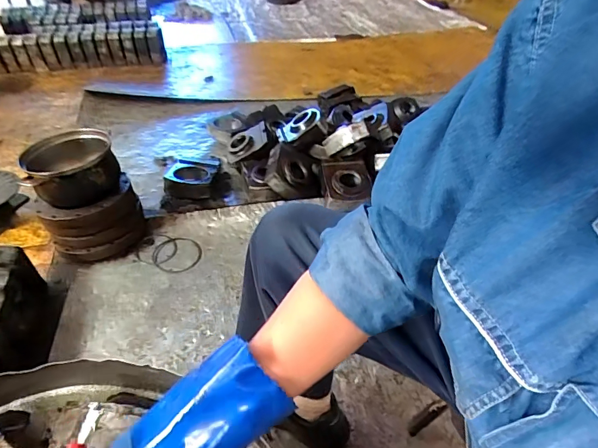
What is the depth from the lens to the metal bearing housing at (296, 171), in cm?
138.6
